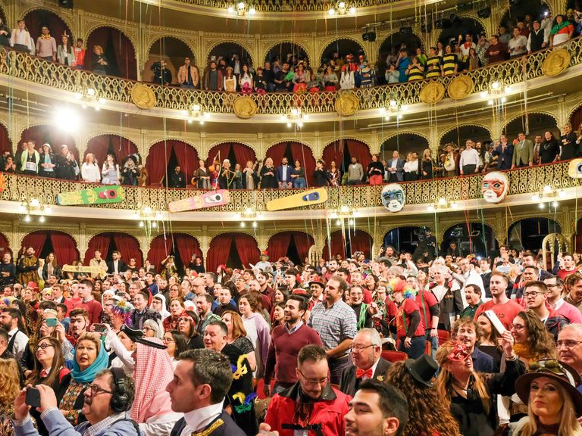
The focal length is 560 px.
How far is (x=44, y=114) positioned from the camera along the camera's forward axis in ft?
59.3

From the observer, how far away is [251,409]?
4.09m

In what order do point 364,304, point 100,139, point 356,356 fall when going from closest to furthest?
point 356,356 → point 364,304 → point 100,139

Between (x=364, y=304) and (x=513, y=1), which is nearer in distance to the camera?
(x=364, y=304)

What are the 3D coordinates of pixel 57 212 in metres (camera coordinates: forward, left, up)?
(16.63, 6.87, 0.17)

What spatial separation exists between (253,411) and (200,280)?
371 cm

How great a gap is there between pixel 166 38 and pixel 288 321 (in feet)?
61.7

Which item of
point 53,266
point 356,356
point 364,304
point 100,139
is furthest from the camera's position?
point 100,139

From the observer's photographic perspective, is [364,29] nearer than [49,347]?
No

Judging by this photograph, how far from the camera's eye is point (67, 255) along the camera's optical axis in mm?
18445

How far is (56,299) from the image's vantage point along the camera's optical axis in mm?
8895

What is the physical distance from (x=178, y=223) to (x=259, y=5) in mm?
8544

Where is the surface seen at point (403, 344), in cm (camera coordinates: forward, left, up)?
(656, -132, -148)

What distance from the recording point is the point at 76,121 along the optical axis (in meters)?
18.9

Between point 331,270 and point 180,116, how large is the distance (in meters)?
9.67

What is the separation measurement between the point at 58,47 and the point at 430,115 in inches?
488

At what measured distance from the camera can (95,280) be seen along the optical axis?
38.8 feet

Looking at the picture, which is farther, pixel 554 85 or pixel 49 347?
pixel 554 85

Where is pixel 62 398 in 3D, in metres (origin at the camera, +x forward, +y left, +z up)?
(3.81, 1.54, -1.22)

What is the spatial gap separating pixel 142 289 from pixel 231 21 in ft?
45.9

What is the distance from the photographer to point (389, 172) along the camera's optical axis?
739 inches

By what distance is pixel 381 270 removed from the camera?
10883 millimetres

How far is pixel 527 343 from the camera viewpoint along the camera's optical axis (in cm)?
345
